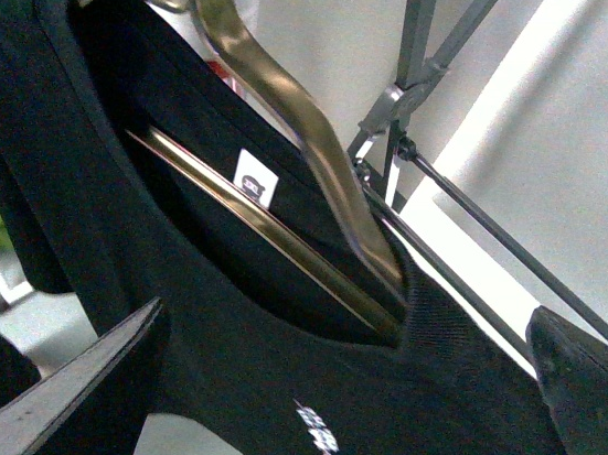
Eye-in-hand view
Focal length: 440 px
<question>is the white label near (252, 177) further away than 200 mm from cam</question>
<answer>No.</answer>
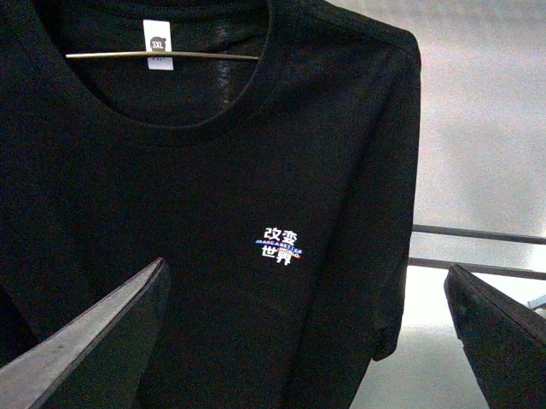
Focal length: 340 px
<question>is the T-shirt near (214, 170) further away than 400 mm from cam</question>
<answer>No.</answer>
